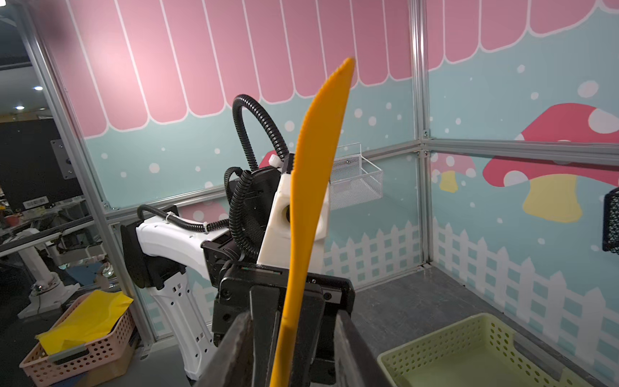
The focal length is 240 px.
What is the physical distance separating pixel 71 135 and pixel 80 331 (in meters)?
0.495

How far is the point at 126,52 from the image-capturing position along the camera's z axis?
59.9 centimetres

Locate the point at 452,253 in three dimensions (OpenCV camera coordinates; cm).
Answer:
(48.7, 19.2, 87.3)

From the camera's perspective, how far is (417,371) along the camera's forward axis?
56.4cm

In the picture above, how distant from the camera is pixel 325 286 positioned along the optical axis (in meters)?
0.181

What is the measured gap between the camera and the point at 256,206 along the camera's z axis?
0.206 meters

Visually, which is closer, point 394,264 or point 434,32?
point 434,32

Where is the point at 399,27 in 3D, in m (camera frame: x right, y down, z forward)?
(0.285, -0.494, 0.788)

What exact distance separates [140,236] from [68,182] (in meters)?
0.586

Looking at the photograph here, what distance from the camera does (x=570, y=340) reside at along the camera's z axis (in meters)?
0.591

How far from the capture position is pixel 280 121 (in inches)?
29.26

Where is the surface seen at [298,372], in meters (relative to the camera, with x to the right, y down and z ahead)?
(-0.006, 0.086, 0.126)

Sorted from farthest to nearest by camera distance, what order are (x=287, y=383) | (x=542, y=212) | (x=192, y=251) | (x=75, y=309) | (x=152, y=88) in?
(x=75, y=309)
(x=152, y=88)
(x=542, y=212)
(x=192, y=251)
(x=287, y=383)

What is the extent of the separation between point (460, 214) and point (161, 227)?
2.744ft

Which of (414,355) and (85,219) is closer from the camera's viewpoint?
(414,355)

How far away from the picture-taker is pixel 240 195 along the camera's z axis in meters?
0.195

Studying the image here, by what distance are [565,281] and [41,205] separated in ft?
4.495

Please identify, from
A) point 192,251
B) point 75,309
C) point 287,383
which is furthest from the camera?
point 75,309

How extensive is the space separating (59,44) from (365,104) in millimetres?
844

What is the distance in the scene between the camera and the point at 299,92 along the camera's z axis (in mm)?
743

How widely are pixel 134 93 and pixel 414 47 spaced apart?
0.849 metres

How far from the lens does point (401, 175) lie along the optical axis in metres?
0.895
